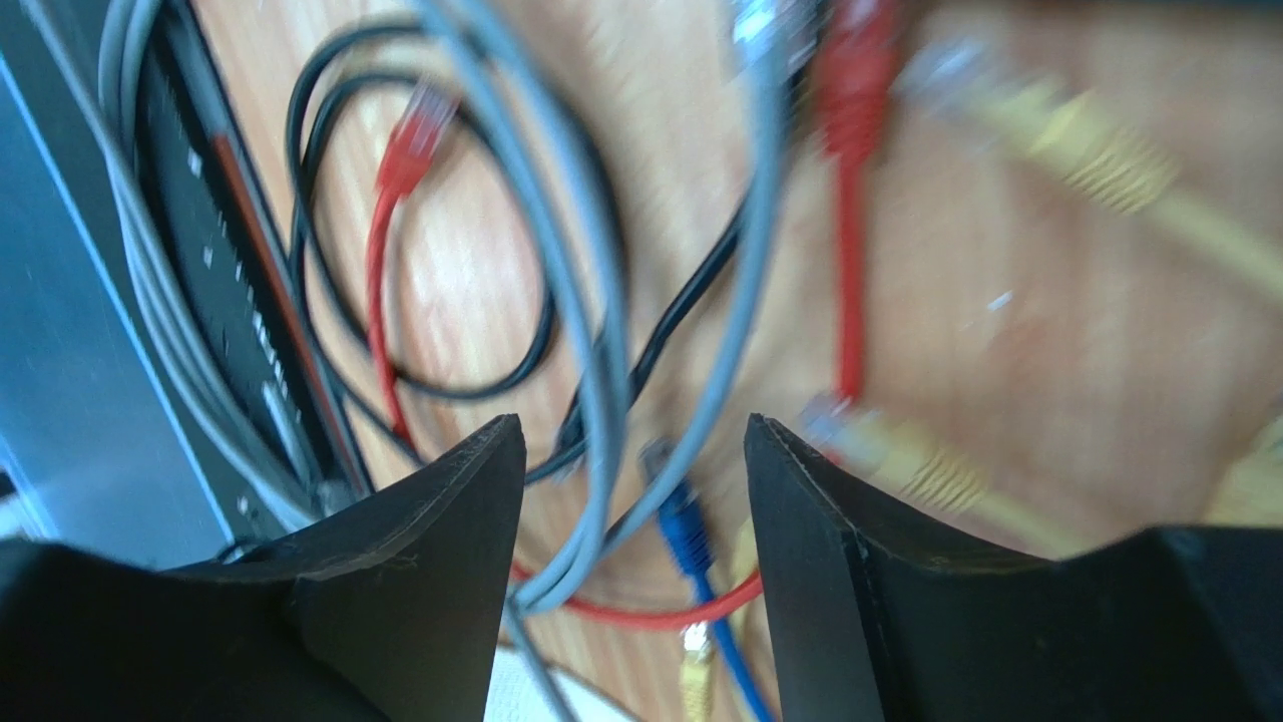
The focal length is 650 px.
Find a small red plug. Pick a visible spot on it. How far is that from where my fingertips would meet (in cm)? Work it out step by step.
Where the fingertips would meet: pixel (630, 433), depth ≈ 14.9 cm
Small red plug: pixel (429, 111), depth ≈ 19.8 cm
Forward = object depth − fingertip depth = 19.8 − 14.9 = 4.9 cm
Right of the fingertips ≈ -6.2 cm
Down from the fingertips ≈ -9.3 cm
Straight-line distance = √(forward² + right² + down²) = √(4.9² + (-6.2)² + (-9.3)²) = 12.2 cm
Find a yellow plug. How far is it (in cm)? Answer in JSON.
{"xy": [1053, 128], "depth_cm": 12.7}
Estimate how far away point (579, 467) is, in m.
0.229
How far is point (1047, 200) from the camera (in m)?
0.132
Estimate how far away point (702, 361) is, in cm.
18.8
